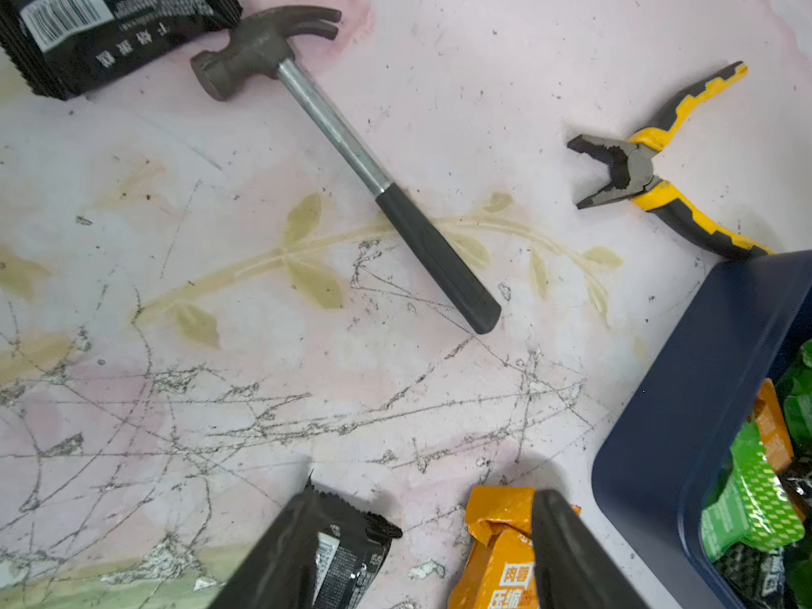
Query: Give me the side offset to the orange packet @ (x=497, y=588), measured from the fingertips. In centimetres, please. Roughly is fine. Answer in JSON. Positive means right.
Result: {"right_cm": 3}
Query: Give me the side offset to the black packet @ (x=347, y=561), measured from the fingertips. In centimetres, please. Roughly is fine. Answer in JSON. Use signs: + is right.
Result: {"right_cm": -3}
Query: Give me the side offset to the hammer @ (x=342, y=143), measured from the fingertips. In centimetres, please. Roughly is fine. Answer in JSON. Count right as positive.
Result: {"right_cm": -4}
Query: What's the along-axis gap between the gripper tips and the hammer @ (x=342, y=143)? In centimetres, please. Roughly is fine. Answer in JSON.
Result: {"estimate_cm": 13}
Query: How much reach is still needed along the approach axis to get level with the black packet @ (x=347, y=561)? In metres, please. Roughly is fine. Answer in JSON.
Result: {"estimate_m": 0.04}
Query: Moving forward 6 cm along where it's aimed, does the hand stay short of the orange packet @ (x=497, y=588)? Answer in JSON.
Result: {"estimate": false}
